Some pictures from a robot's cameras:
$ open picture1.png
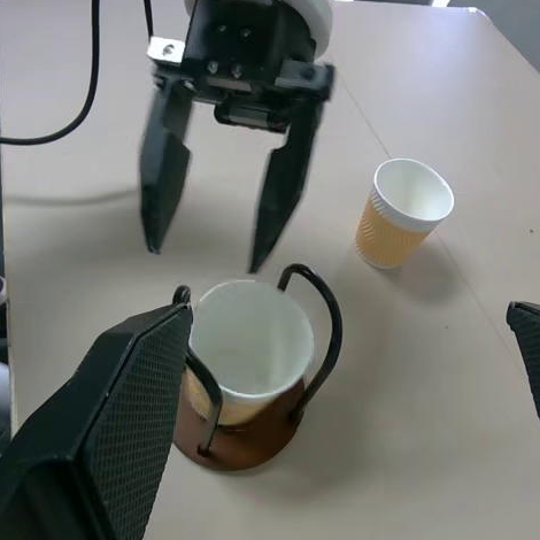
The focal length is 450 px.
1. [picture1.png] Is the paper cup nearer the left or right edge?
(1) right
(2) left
(1)
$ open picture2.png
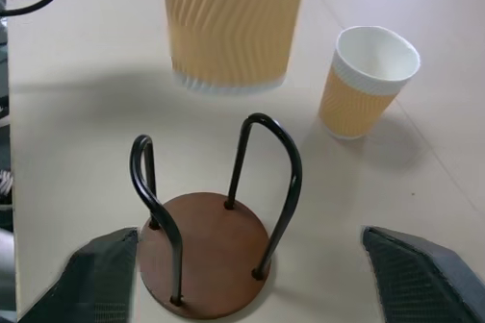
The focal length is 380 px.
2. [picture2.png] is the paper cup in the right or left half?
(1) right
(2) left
(1)
